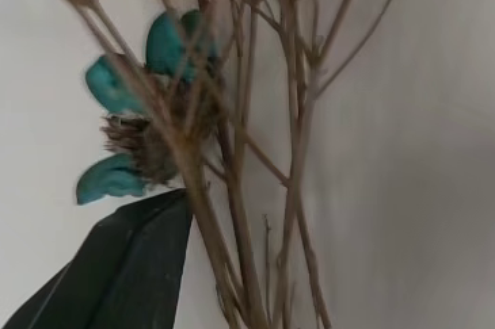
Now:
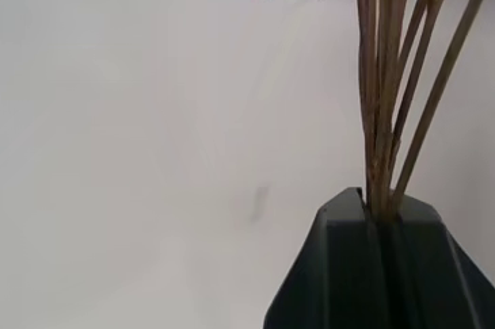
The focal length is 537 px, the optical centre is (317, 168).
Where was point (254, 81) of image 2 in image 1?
out of view
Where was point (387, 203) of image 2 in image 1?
on the gripper
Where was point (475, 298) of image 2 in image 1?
on the gripper
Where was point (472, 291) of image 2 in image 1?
on the gripper
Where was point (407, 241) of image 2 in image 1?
on the gripper
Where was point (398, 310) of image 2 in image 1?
on the gripper
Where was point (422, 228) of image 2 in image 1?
on the gripper
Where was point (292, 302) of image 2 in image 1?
on the gripper
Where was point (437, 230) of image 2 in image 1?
on the gripper
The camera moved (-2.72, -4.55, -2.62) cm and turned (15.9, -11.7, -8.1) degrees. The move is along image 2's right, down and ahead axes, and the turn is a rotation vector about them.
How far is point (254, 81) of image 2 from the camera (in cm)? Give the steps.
Same point in image 1: out of view, so can't triangulate
Estimated depth ≈ 23.2 cm
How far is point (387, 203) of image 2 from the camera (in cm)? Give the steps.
Same point in image 1: it moves with the camera, so can't triangulate
Estimated depth ≈ 8.6 cm
